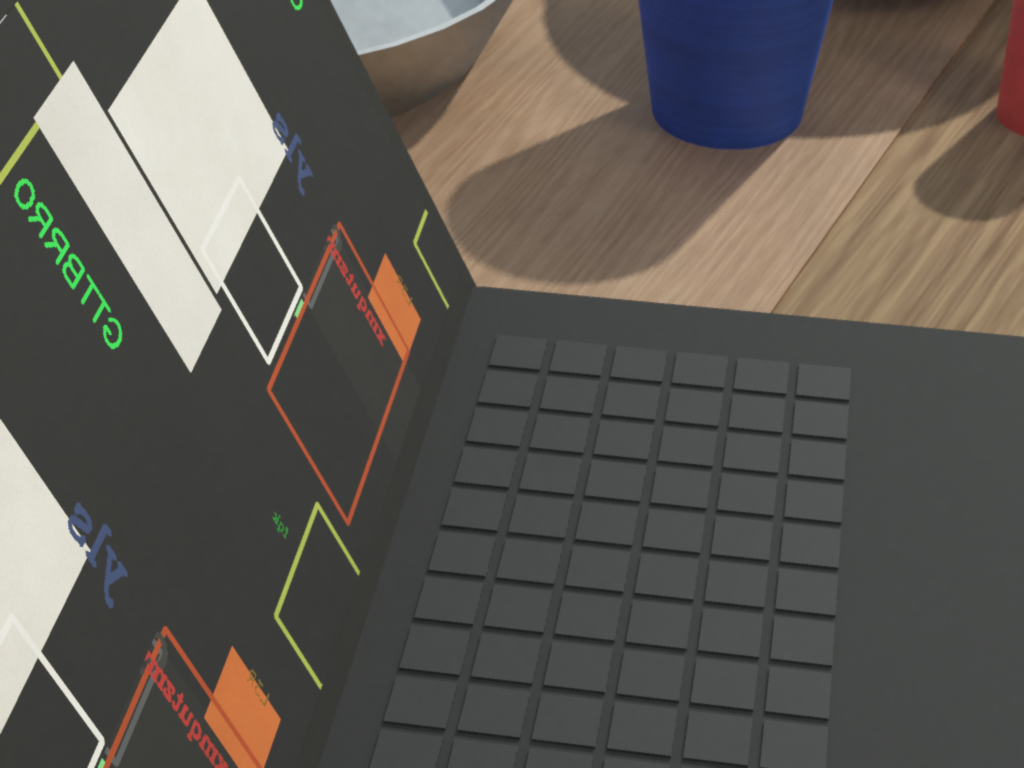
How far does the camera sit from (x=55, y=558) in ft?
1.41

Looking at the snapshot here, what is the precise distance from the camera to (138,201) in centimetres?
49.3

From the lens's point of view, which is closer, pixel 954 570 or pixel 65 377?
pixel 65 377

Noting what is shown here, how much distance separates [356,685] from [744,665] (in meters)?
0.10

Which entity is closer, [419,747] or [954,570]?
[419,747]

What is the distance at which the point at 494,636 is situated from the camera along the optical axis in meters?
0.55

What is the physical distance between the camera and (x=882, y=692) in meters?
0.53

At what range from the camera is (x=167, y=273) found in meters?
0.50

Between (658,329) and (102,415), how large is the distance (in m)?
0.24

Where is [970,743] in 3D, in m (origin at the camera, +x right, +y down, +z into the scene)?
(0.115, 0.090, 0.516)

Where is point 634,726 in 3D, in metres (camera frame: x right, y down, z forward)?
(0.031, 0.086, 0.520)

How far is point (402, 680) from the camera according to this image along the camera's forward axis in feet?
1.75

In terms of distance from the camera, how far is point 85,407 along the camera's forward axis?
1.484ft

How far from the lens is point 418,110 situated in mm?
791

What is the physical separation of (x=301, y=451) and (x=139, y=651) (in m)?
0.10

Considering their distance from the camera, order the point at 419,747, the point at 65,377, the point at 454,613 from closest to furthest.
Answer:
the point at 65,377 < the point at 419,747 < the point at 454,613

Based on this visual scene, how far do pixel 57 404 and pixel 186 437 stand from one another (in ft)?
0.17

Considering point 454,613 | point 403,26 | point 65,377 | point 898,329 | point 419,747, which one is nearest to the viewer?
point 65,377

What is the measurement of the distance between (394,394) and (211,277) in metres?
0.10

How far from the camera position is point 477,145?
77.1cm

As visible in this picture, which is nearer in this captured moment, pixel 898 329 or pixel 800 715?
pixel 800 715

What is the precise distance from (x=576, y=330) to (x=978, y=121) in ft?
0.72

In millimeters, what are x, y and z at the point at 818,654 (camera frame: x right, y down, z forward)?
(80, 71, 540)
